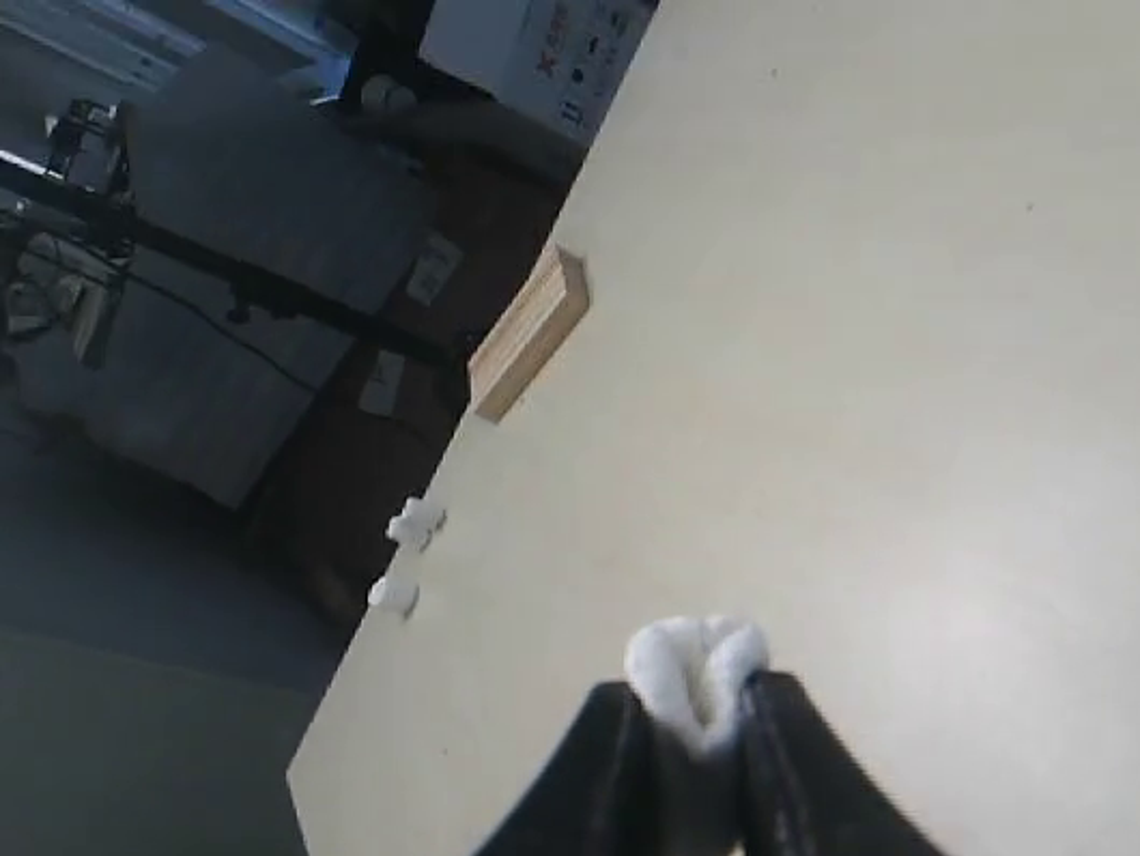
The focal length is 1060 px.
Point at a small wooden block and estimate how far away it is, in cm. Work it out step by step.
Position in the image: (547, 310)
Opposite edges: (477, 411), (578, 261)
Apparent span = √((578 - 477)² + (411 - 261)²) = 181 px
True span ≈ 11.9 cm
Depth = focal length × true span / apparent span = 1060 × 11.9 / 181 = 69.7 cm
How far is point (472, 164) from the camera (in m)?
1.714
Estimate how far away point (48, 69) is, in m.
3.321
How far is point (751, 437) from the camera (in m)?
0.468
